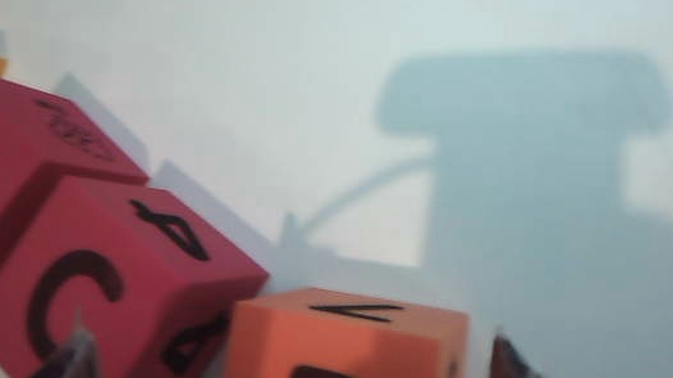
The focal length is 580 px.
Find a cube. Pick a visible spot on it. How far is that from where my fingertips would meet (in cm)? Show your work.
Where the fingertips would meet: pixel (291, 350), depth ≈ 9.6 cm
Cube: pixel (113, 259), depth ≈ 15.4 cm
Ahead = object depth - fingertip depth = 15.4 - 9.6 = 5.8 cm
Right of the fingertips ≈ -5.2 cm
Down from the fingertips ≈ -0.1 cm
Straight-line distance = sqrt(ahead^2 + right^2 + down^2) = sqrt(5.8^2 + (-5.2)^2 + (-0.1)^2) = 7.8 cm
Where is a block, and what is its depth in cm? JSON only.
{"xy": [322, 361], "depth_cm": 13.1}
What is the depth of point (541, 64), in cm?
18.1
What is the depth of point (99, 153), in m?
0.201
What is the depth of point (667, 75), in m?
0.170
